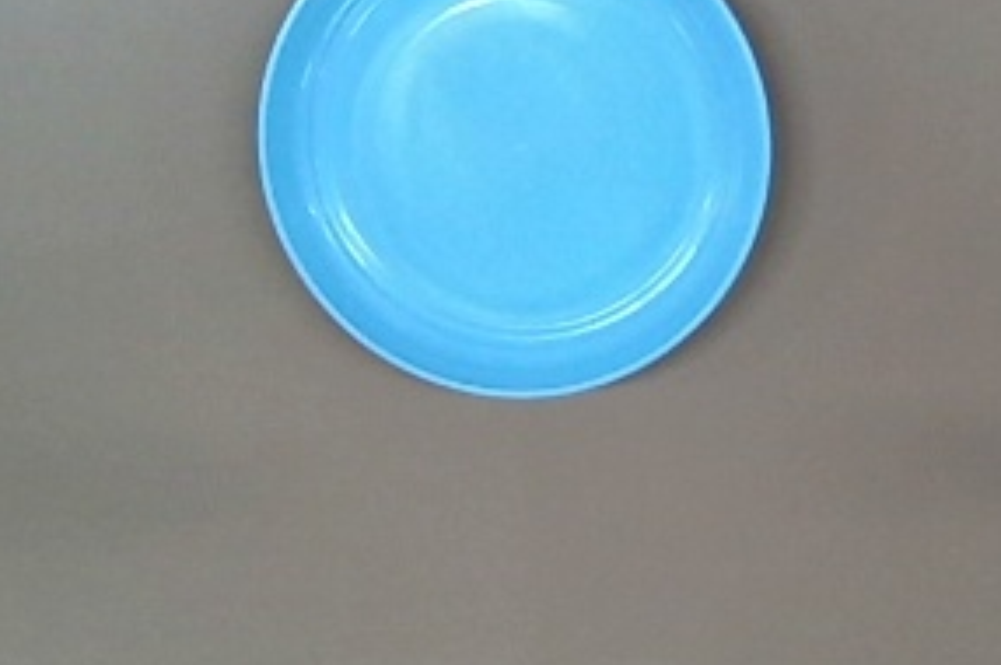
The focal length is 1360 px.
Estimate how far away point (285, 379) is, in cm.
57.9
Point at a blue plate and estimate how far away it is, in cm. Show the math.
Position in the image: (512, 103)
Edges: (260, 143), (768, 143)
Apparent size = 768 − 260 = 508 px
True size ≈ 19.9 cm
Depth = focal length × true size / apparent size = 1360 × 19.9 / 508 = 53.3 cm
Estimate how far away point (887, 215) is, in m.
0.546
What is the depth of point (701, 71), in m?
0.526
